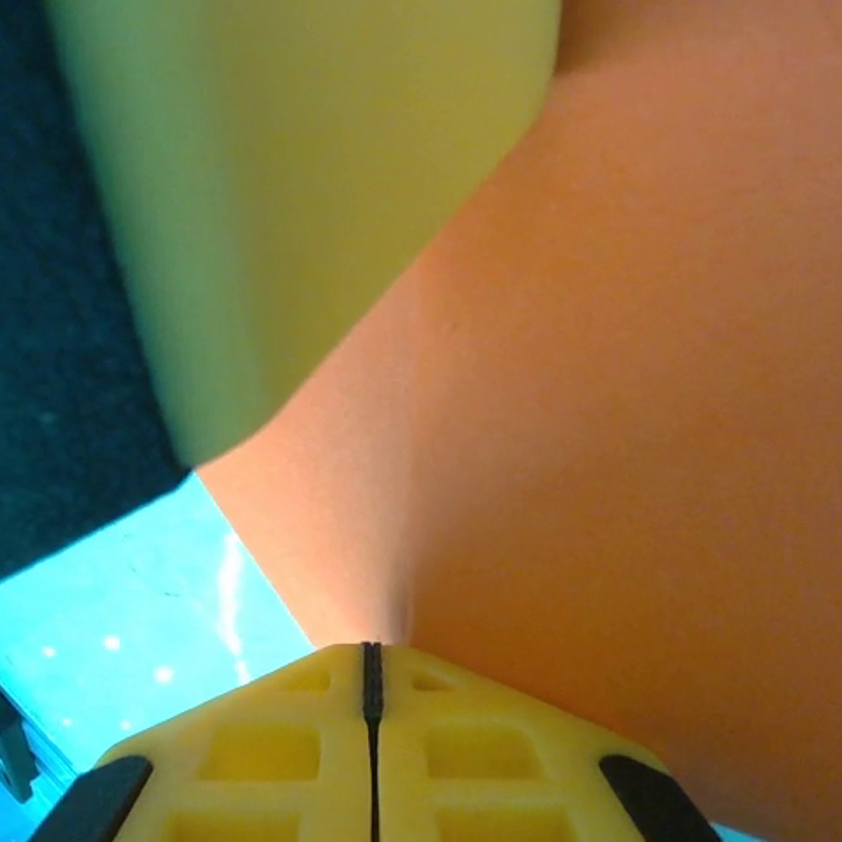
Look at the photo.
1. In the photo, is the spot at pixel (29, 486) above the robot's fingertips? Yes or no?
yes
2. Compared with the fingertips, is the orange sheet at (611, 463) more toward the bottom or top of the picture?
top
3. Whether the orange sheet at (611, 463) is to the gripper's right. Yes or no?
yes
